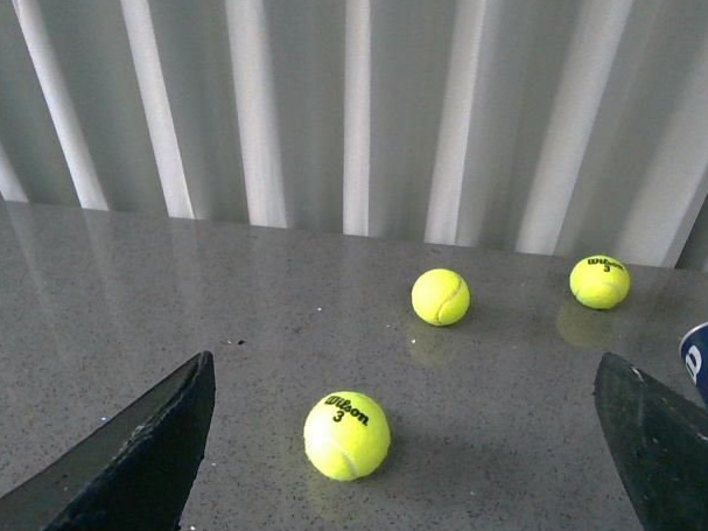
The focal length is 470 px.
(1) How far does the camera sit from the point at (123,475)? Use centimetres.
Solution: 6.7 cm
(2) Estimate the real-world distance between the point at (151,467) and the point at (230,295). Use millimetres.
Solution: 530 mm
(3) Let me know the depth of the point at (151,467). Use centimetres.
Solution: 7.4 cm
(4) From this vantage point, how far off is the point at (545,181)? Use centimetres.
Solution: 65.9 cm
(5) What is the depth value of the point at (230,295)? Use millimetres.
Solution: 589 mm
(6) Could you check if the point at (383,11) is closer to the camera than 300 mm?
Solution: no
